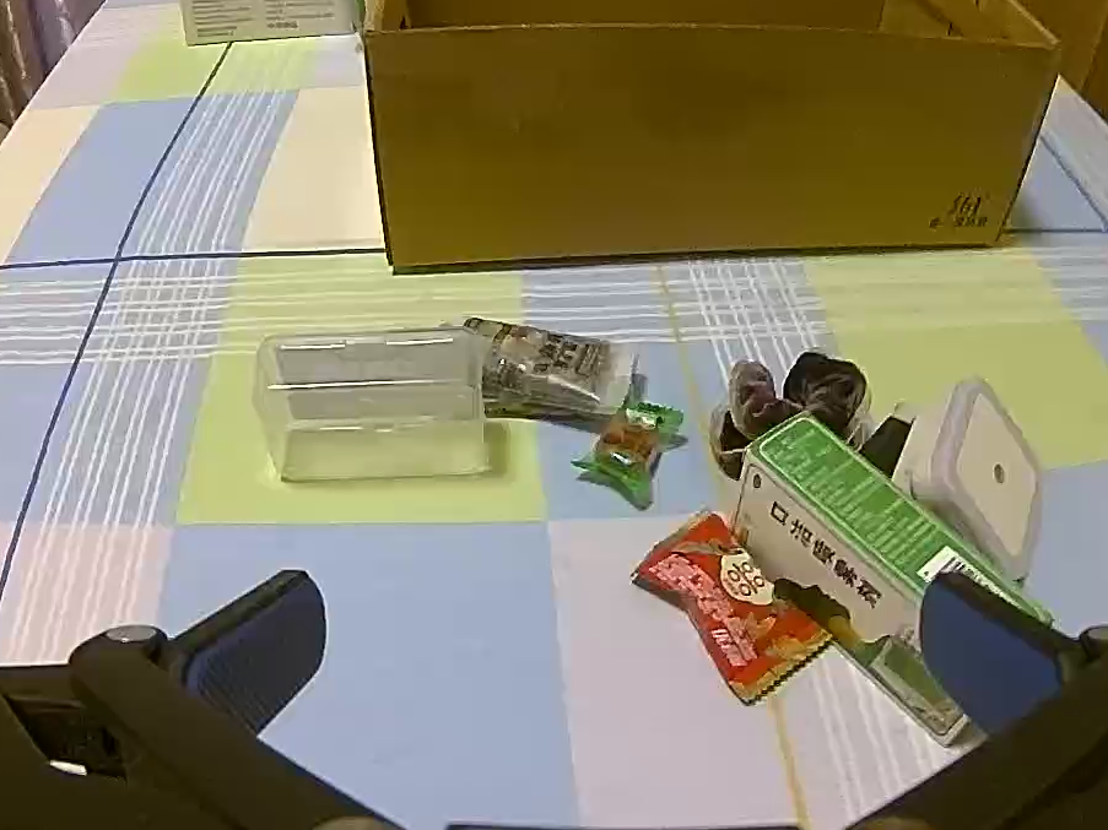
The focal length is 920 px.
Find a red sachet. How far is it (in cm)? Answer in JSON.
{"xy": [733, 605], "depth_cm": 30.6}
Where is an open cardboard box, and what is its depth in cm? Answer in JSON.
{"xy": [712, 145], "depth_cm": 41.7}
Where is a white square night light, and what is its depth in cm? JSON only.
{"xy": [976, 470], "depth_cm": 31.6}
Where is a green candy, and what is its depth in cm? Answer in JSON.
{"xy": [632, 448], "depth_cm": 35.7}
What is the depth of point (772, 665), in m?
0.30
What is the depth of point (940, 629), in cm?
12.5
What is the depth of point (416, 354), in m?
0.33
